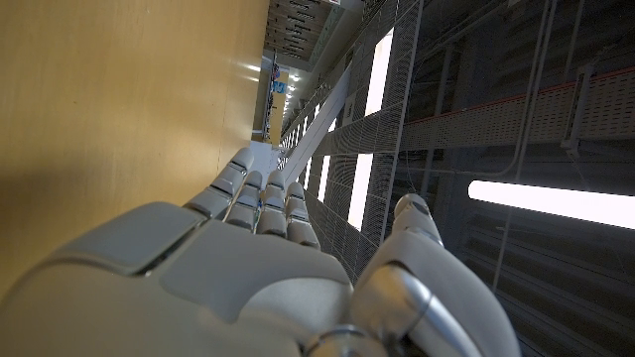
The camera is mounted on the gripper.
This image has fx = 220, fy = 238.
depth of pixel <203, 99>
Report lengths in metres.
0.376m

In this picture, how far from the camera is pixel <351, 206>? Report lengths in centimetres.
443.7cm

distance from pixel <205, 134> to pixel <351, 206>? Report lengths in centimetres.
416.9cm

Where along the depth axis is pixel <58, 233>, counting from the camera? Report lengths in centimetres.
13.5cm

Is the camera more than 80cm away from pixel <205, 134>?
no

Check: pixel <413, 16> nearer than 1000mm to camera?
no

